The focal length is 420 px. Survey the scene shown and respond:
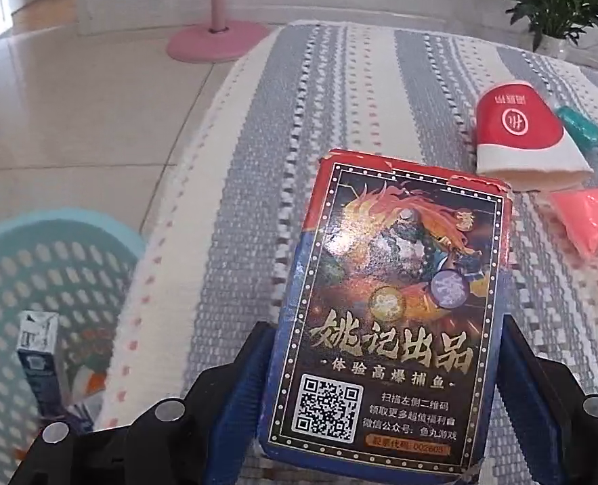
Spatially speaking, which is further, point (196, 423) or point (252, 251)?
point (252, 251)

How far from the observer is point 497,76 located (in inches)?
14.17

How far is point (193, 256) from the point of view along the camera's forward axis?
0.682 feet

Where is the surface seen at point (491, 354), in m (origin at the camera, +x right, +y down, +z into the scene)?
(0.046, 0.028, 0.092)

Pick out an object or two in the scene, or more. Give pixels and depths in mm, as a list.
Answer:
- upright card box [394,318]: 96 mm
- counter [318,101]: 304 mm
- red cup [525,139]: 235 mm

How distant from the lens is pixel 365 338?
0.10m

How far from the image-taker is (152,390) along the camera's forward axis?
6.38 inches

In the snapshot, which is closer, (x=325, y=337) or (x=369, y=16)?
(x=325, y=337)

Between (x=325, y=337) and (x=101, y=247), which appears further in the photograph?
(x=101, y=247)

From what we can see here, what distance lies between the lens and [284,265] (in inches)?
7.98

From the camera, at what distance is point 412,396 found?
0.299ft

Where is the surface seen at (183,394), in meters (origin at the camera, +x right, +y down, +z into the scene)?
(-0.050, 0.062, 0.160)

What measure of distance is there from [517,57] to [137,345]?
1.519 ft

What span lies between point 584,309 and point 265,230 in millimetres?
175

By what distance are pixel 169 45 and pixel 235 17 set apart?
0.32 m

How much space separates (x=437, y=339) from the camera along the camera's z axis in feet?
0.31

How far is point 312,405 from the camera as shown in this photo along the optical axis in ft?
0.30

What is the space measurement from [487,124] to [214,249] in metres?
0.18
